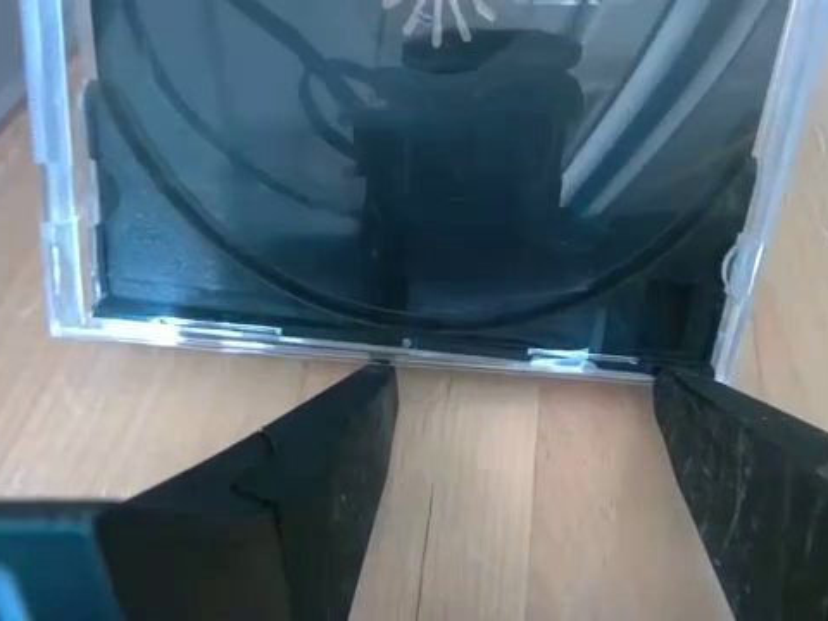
Quick sanity check: is the case @ x=426, y=181 closer than 80 millimeters to the end effector tips? Format: JSON -> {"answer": true}
